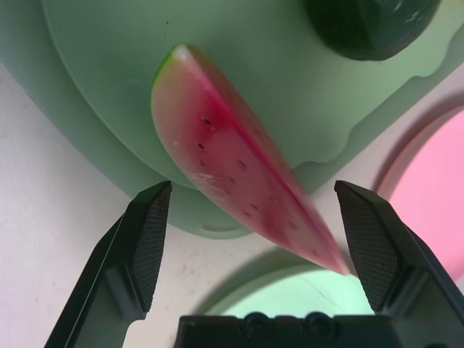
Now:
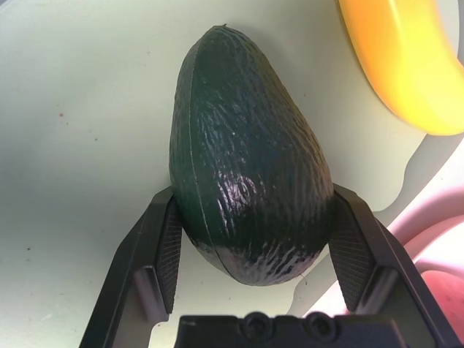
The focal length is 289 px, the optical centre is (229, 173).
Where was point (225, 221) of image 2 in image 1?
out of view
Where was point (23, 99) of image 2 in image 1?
out of view
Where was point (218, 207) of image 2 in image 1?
out of view
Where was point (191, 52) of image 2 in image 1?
out of view
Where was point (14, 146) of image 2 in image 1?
out of view
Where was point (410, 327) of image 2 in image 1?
on the gripper
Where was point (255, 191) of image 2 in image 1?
out of view
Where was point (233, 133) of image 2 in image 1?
out of view
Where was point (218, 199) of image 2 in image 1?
out of view
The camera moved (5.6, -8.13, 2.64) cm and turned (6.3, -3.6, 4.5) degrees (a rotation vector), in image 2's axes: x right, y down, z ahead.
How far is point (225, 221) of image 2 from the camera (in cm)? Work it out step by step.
In image 1: out of view, so can't triangulate
Depth ≈ 9.1 cm
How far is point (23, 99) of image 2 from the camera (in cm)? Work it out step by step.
In image 1: out of view, so can't triangulate
Depth ≈ 10.3 cm
